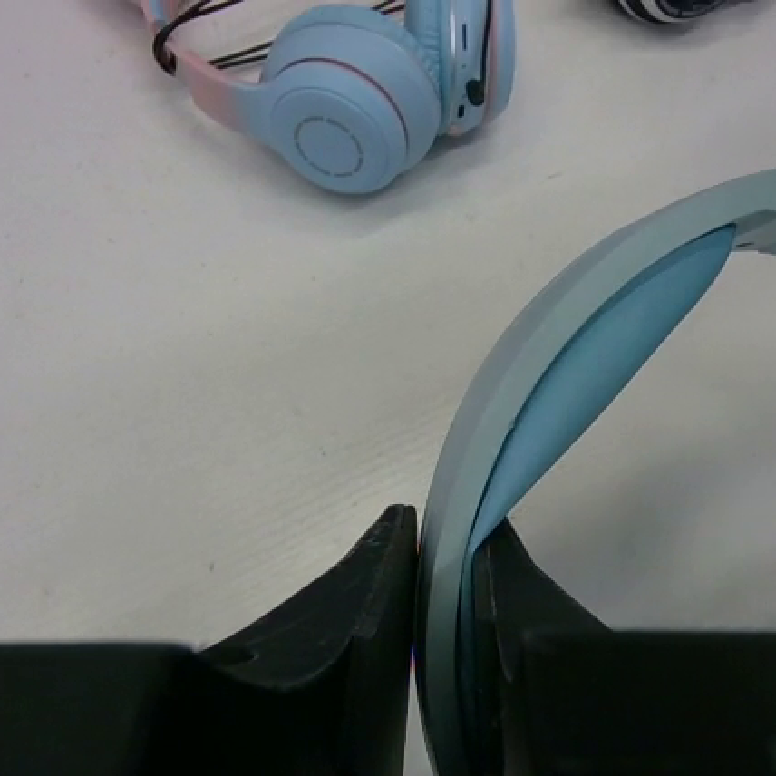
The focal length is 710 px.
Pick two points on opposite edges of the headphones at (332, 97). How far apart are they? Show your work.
Actual size ≈ 15.5 cm
Edge pixels: (193, 97), (508, 97)
Size in the image = 508 - 193 = 315 px
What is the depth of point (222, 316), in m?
0.33
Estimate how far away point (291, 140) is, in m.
0.33
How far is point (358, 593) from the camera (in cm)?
9.6
